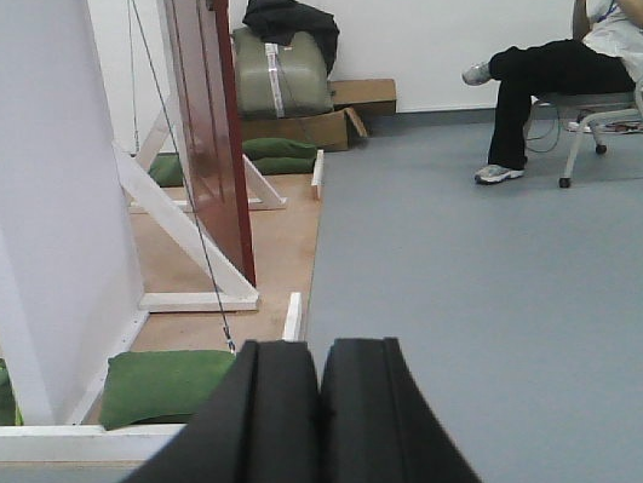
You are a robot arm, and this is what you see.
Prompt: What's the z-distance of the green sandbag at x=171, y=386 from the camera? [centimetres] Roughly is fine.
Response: 134

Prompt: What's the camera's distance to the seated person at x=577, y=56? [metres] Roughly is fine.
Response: 2.63

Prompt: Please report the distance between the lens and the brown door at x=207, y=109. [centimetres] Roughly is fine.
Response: 211

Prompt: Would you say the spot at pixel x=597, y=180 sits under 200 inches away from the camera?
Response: Yes.

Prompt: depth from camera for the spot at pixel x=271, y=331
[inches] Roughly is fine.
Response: 72

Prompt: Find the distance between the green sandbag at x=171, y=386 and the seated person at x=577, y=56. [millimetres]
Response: 2244

